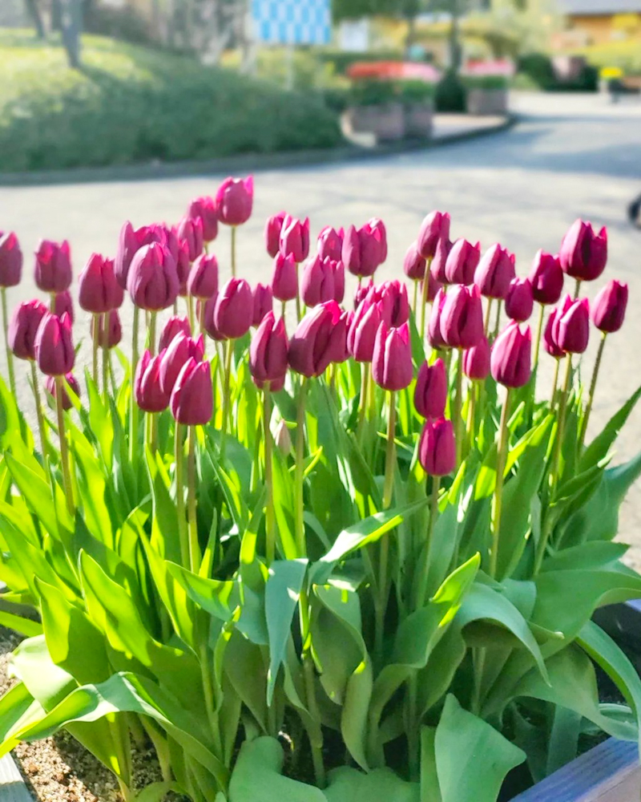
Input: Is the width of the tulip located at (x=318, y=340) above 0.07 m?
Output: no
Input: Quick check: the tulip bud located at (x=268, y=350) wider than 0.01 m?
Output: yes
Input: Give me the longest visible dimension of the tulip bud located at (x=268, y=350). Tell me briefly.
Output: About 0.057 m, I think.
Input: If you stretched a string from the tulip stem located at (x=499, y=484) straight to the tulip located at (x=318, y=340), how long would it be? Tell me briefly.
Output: They're about 0.223 m apart.
